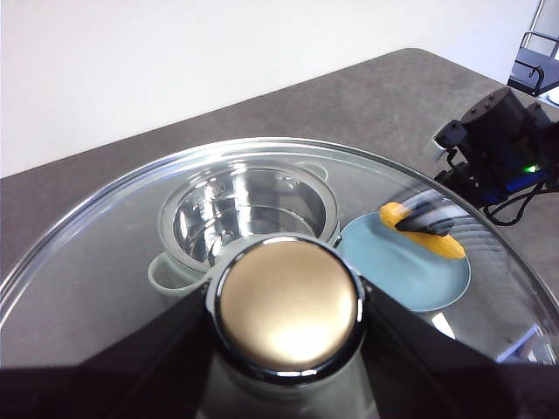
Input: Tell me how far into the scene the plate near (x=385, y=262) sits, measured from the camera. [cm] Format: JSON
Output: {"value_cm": 60.0}
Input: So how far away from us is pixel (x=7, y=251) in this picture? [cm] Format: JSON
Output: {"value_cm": 65.5}
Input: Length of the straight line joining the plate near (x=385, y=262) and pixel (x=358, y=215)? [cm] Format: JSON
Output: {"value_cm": 8.3}
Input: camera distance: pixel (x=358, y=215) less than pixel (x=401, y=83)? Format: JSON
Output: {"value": true}
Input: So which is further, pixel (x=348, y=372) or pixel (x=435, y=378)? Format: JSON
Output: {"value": "pixel (x=348, y=372)"}
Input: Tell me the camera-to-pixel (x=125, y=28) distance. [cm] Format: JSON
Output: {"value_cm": 76.7}
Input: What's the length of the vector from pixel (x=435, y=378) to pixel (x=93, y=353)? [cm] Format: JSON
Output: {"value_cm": 48.1}
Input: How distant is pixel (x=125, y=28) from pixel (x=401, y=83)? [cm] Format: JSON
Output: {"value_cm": 66.7}
